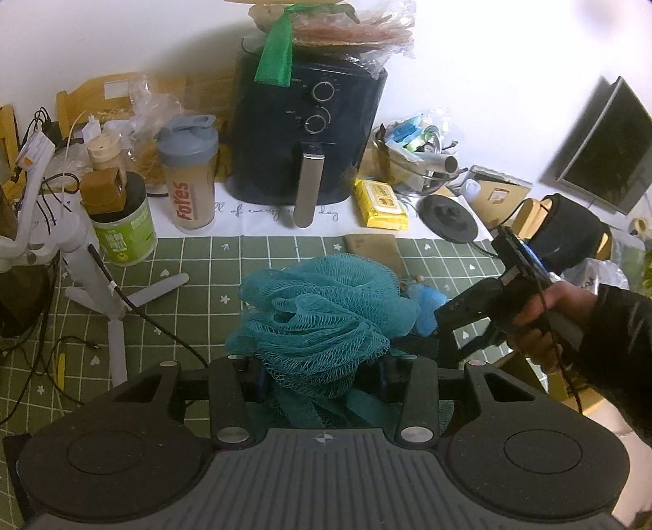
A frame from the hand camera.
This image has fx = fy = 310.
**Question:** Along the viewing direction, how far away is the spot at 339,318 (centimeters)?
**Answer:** 11.2 cm

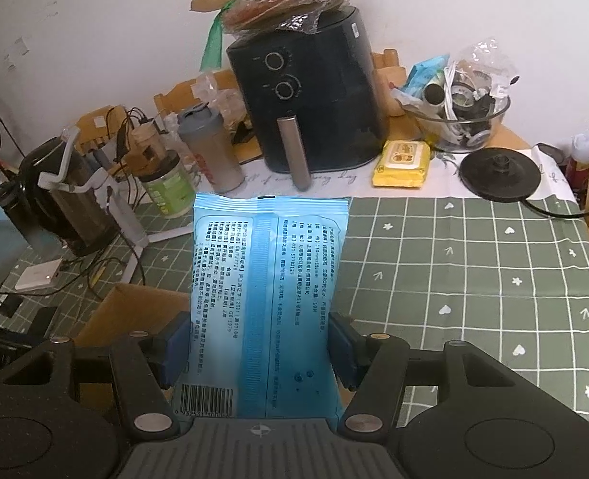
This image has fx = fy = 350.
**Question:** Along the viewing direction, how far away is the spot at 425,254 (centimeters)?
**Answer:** 48.2 cm

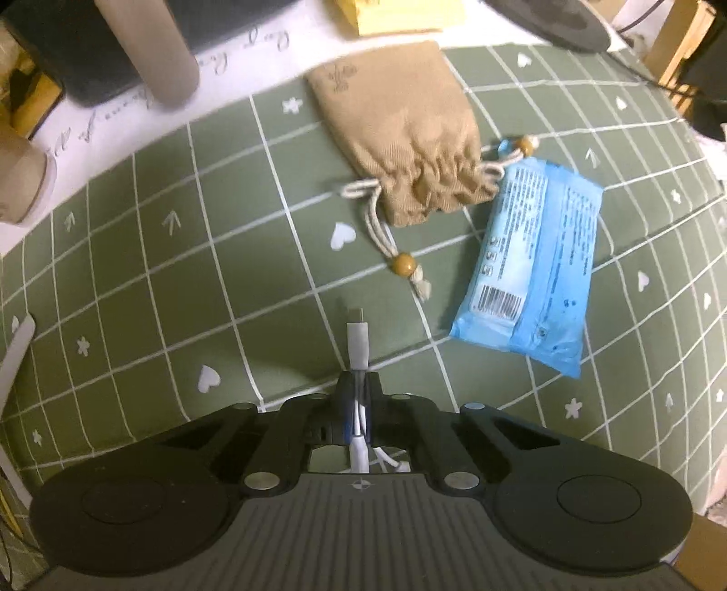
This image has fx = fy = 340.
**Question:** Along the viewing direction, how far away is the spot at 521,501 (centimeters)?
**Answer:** 4.8 cm

